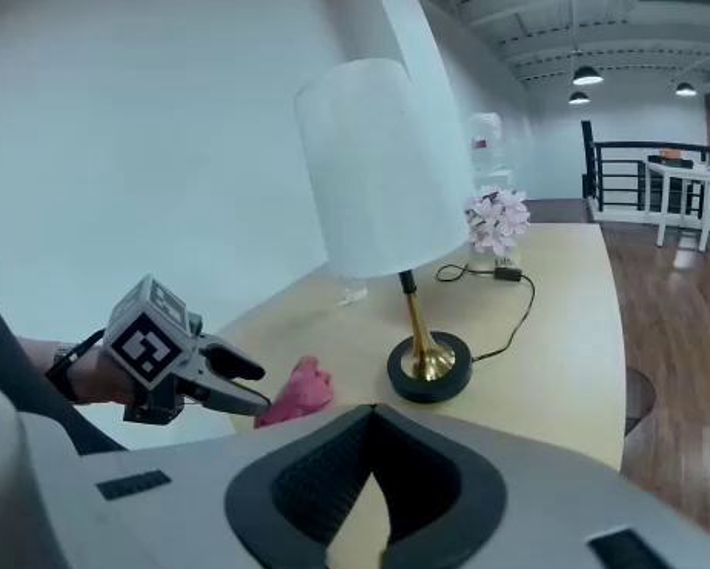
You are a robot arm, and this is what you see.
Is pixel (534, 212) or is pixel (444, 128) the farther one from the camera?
Pixel (534, 212)
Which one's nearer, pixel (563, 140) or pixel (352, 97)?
Pixel (352, 97)
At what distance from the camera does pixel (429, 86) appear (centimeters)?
108.0 cm
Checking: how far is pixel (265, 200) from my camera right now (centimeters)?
85.5 cm
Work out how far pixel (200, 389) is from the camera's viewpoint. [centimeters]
21.3 cm
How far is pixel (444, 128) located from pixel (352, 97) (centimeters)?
143.8 cm
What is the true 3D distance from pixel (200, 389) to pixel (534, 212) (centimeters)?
414.6 cm
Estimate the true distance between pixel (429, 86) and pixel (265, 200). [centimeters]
116.0 cm
